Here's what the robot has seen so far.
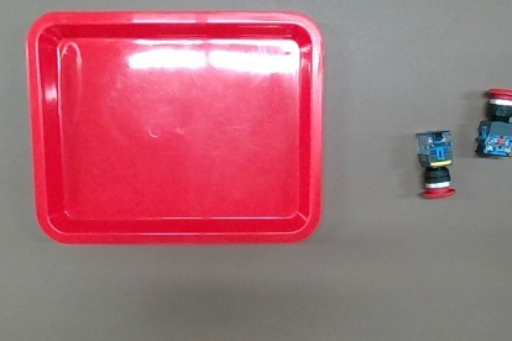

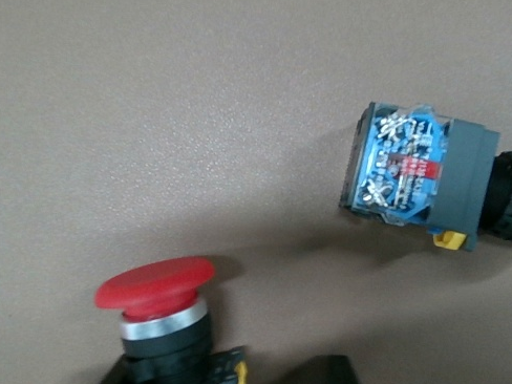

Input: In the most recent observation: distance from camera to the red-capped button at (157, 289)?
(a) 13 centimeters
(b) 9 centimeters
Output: a
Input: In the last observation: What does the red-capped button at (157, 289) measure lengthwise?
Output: 4 centimeters
